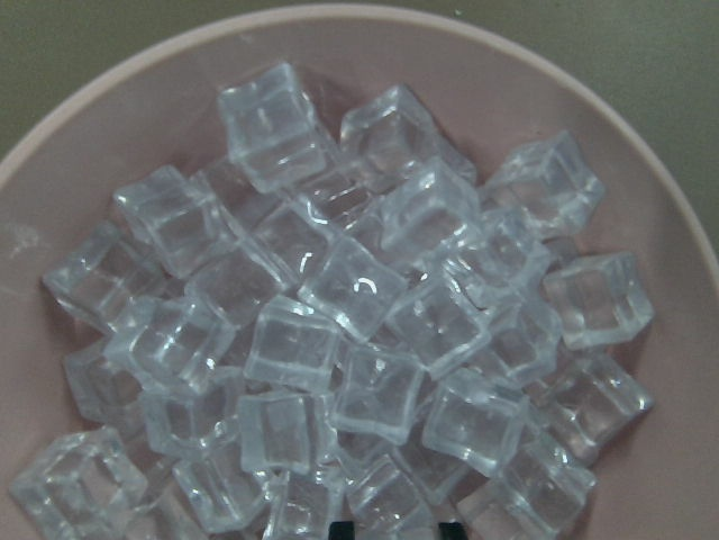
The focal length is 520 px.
Input: Less than 70 mm between the lens and the point at (x=424, y=349)? Yes or no?
Output: no
Input: distance from camera to the point at (x=243, y=521)?
Output: roughly 160 mm
Input: What depth would a depth sensor at the camera report for the point at (x=348, y=174)?
Output: roughly 162 mm
Input: Work out whether the point at (x=199, y=68) or the point at (x=355, y=425) is the more distant one.
Output: the point at (x=355, y=425)
